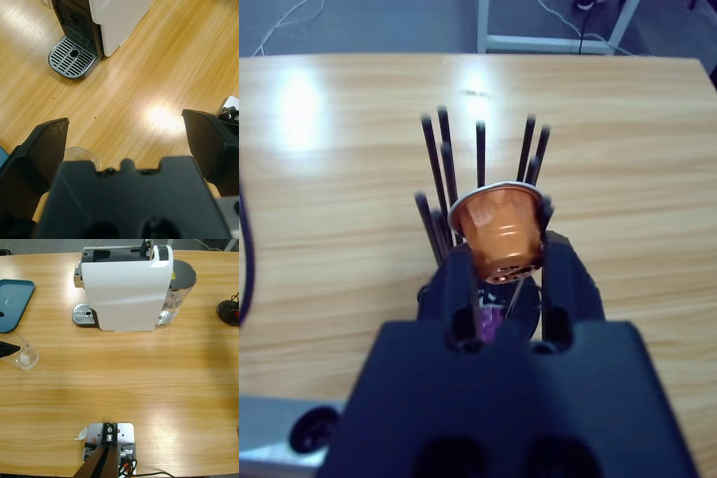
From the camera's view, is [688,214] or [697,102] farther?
[697,102]

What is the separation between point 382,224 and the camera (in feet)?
1.049

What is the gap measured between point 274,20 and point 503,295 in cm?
208.3

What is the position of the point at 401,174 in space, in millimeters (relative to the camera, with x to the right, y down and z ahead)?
(-85, -73, 347)

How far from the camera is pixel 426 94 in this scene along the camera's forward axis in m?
0.401

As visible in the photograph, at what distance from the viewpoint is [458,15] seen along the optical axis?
170.5 centimetres

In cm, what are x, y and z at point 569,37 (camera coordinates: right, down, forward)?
(50.7, -112.2, 165.1)

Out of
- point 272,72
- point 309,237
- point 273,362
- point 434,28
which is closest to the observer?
point 273,362

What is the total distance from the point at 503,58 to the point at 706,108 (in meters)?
0.311

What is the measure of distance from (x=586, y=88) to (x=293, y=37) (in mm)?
1746

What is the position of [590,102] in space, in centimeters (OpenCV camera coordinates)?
(15.8, -19.2, 41.0)

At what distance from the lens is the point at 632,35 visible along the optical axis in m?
1.702

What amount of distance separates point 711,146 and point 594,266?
0.265 metres

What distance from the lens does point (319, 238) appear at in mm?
311

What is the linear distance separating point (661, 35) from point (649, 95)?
6.117 feet

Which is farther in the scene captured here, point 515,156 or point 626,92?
point 626,92

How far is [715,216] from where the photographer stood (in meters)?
0.338

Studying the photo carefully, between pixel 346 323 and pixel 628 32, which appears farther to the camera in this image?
pixel 628 32

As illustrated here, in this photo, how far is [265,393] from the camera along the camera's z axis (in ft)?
0.823

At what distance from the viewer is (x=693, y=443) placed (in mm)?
237

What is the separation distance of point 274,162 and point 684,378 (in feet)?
1.578

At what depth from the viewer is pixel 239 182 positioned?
327mm

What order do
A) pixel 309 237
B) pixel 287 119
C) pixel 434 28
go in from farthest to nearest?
pixel 434 28, pixel 287 119, pixel 309 237
